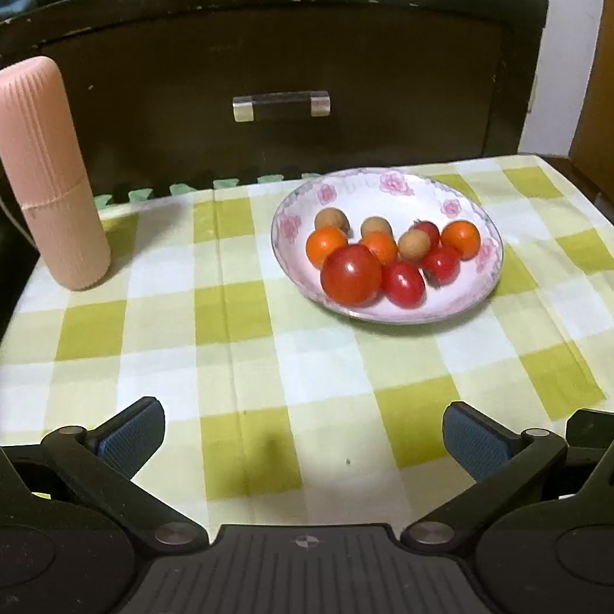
### gripper aperture needed for the large tomato at (351, 276)?
[1] 4 centimeters
[2] 12 centimeters
[3] 7 centimeters
[4] 20 centimeters
1

### Which is closer to the camera if you compare the large tomato at (351, 276) and the bowl at (399, 197)?
[1] the large tomato
[2] the bowl
1

